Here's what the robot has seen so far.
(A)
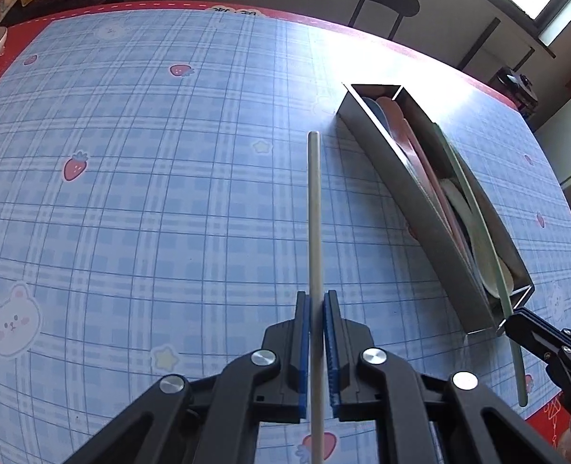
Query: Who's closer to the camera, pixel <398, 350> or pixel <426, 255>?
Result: pixel <398, 350>
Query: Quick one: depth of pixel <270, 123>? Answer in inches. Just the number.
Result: 10.8
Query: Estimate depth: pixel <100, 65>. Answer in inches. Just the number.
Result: 10.2
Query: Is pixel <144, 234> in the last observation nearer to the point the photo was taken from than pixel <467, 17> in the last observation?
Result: yes
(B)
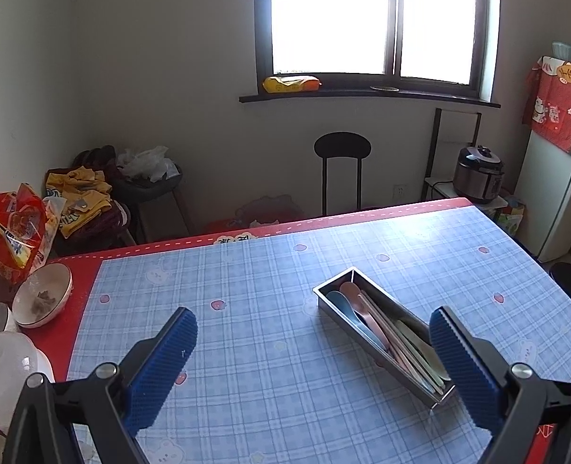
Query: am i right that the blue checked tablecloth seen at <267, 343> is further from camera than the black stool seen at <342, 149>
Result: no
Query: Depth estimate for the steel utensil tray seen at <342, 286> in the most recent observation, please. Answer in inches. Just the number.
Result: 20.5
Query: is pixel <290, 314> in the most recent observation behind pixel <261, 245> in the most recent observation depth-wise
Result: no
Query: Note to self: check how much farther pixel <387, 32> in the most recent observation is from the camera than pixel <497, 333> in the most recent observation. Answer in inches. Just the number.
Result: 31.5
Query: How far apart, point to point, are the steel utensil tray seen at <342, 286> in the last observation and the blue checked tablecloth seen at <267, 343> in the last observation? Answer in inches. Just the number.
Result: 6.7
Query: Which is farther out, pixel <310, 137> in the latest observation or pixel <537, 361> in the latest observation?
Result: pixel <310, 137> in the latest observation
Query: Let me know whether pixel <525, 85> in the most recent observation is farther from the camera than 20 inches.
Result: yes
